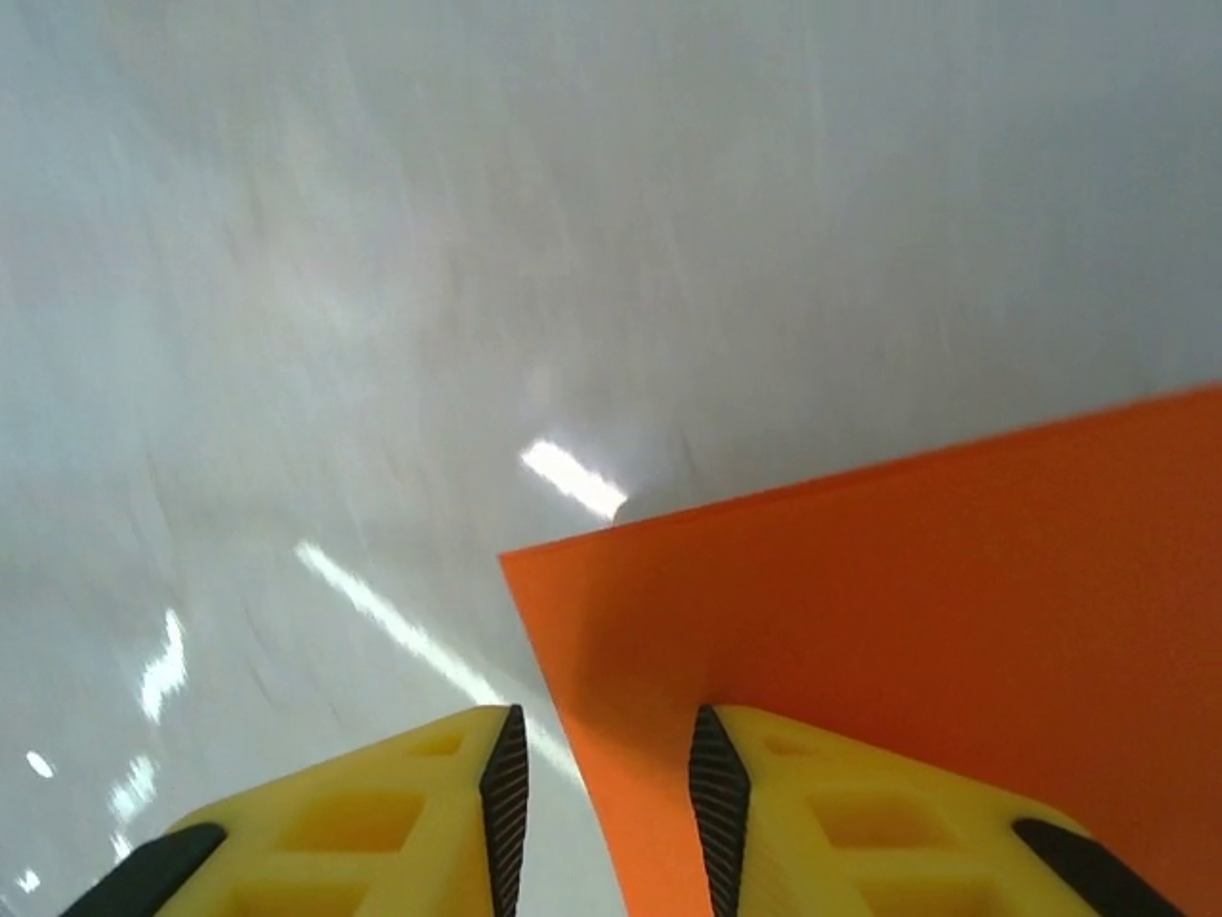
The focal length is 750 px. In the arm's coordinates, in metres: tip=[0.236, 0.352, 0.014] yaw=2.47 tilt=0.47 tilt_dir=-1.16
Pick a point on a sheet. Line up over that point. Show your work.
Sheet: pixel (917, 593)
Going straight down, the gripper lands at: (627, 726)
Offset right in the image ≈ 0.033 m
Offset up in the image ≈ 0.025 m
Image right, in the arm's axes = (cos(yaw), sin(yaw)) = (cos(2.47), sin(2.47)) = (-0.783, 0.622)
Image up, in the arm's axes = (-sin(yaw), cos(yaw)) = (-0.622, -0.783)
Move = offset right × image right + offset up × image up = 0.033 × (-0.783, 0.622) + 0.025 × (-0.622, -0.783) = (-0.041, 0.001) m
Target = tip + move = (0.236, 0.352) + (-0.041, 0.001) = (0.195, 0.353) m
Distance to move = √((-0.041)² + 0.001²) = 0.041 m
Already lined up (within 0.02 m)? 0.041 ≥ 0.02, so no
